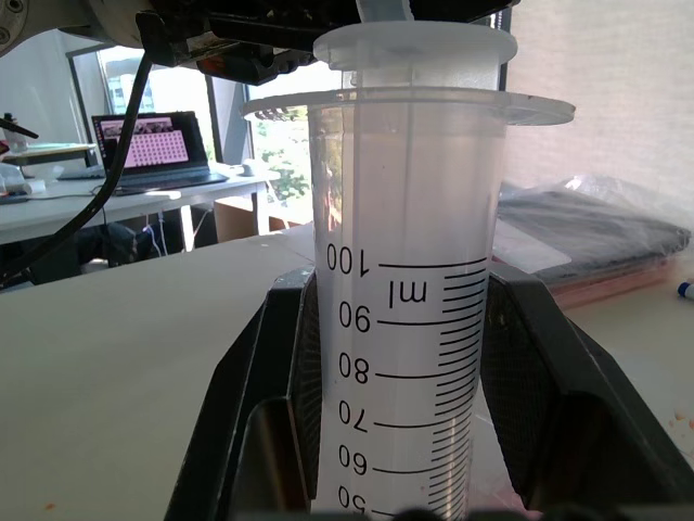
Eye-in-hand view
The syringe near (408, 326) — depth (meters)? Just the number.
0.075
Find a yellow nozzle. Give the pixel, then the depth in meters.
not in frame
How far off is pixel (525, 474) from whoever took this picture (meters)? Just the number.
0.068
